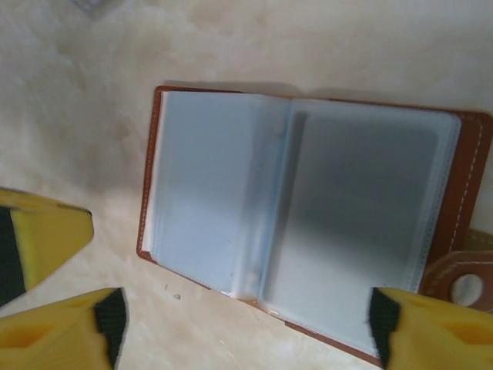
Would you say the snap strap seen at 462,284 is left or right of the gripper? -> Looks like right.
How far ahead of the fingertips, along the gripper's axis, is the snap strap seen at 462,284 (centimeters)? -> 1.1 centimeters more.
